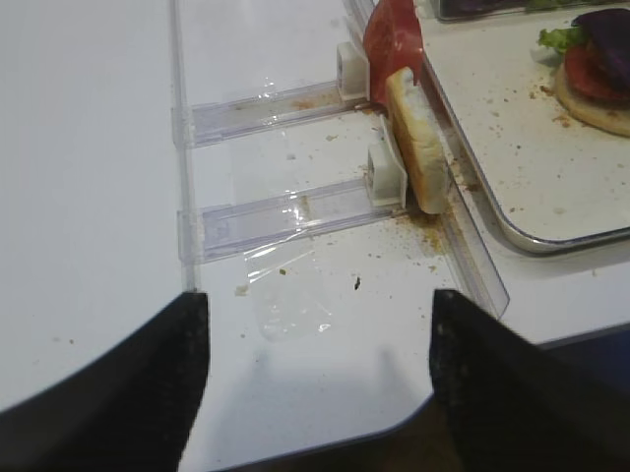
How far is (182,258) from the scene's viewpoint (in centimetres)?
30.5

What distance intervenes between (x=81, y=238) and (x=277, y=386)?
0.17 meters

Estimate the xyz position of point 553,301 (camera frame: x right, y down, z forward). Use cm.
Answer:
(13.1, 4.8, 26.8)

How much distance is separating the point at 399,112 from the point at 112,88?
25.2 cm

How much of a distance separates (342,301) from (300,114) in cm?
15.6

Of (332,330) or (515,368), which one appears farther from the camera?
(332,330)

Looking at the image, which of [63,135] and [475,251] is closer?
[475,251]

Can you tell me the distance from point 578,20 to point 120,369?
0.36 m

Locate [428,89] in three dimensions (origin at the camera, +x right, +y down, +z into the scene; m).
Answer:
(0.081, -0.089, 0.347)

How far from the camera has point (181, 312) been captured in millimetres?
102

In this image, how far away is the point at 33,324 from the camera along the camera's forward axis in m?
0.29

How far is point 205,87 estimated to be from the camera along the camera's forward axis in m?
0.39

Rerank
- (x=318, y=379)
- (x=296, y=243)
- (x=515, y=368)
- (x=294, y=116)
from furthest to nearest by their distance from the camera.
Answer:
(x=294, y=116) > (x=296, y=243) > (x=318, y=379) > (x=515, y=368)

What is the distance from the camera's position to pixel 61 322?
28.9 cm

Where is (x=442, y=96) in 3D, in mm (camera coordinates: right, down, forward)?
(88, -81, 336)

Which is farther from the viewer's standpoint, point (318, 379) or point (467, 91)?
point (467, 91)

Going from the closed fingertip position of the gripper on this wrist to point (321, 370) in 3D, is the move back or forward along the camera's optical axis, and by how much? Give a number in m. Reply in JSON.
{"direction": "forward", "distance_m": 0.137}

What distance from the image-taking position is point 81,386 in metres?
0.07

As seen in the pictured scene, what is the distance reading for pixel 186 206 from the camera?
328mm

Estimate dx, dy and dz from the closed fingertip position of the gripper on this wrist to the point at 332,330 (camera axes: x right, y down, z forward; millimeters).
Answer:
(8, 38, 149)

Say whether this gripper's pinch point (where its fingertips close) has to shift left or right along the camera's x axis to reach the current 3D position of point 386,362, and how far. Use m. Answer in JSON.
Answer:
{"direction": "right", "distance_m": 0.036}

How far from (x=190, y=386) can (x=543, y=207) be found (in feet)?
0.83

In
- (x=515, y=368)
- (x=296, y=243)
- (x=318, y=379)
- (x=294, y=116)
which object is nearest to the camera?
(x=515, y=368)

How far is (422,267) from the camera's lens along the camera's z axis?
287 mm

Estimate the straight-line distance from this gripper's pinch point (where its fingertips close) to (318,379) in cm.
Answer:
14.7

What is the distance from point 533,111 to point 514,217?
0.10m

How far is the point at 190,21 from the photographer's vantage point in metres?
0.44
